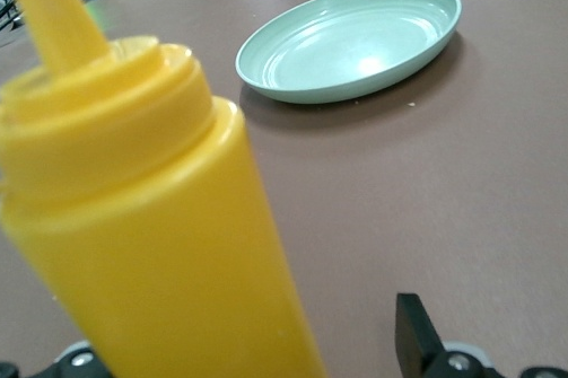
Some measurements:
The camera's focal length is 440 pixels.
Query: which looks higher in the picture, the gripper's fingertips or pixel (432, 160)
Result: pixel (432, 160)
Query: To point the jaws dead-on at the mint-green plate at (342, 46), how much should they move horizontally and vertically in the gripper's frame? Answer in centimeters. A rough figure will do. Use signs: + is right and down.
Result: 4, -12
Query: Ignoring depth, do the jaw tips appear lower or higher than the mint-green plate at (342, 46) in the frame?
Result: lower
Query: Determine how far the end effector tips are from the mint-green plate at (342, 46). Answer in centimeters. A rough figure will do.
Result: 28
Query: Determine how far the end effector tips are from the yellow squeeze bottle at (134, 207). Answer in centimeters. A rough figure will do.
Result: 11
